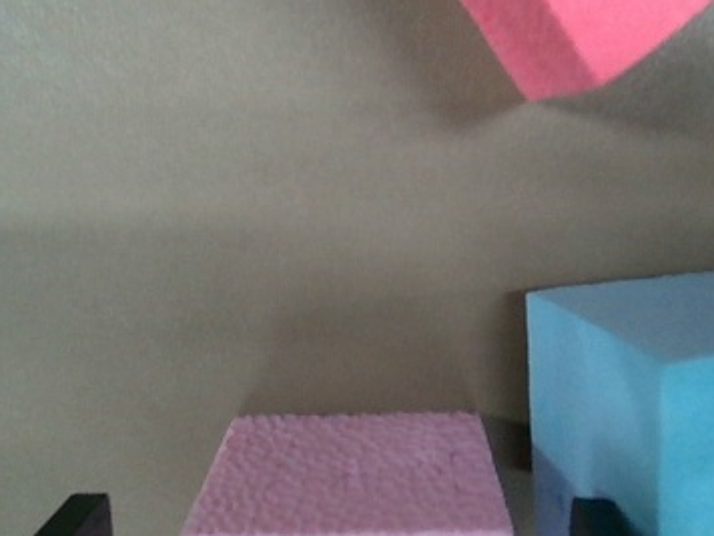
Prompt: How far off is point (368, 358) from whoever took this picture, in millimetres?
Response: 186 mm

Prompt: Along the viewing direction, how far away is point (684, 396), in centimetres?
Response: 12 cm

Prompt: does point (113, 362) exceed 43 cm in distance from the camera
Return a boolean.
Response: False

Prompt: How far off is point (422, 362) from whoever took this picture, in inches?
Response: 7 in

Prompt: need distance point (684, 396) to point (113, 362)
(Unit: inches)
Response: 5 in

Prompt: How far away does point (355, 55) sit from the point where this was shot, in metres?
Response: 0.17 m

